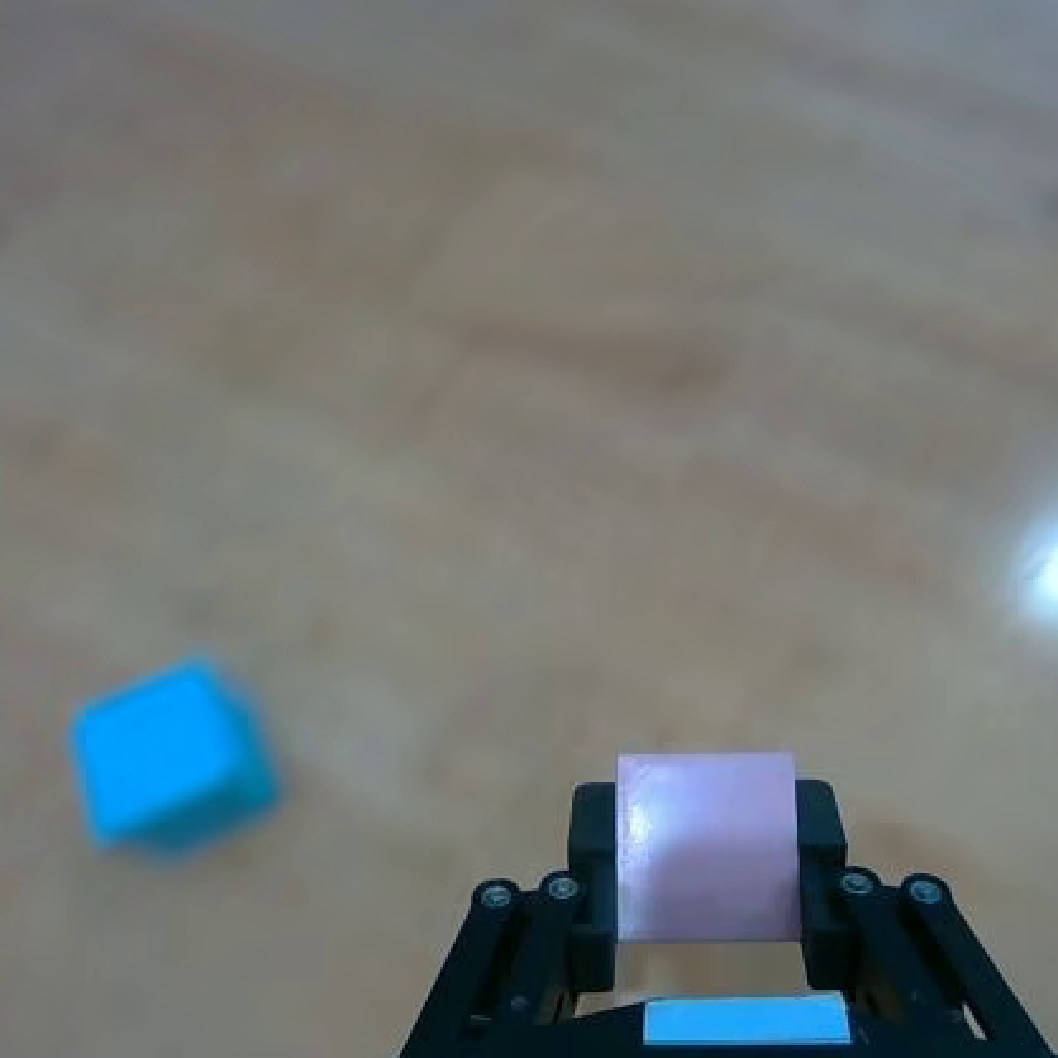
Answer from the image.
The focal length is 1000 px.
(1) What does the pink block measure across?
Solution: around 2.9 centimetres
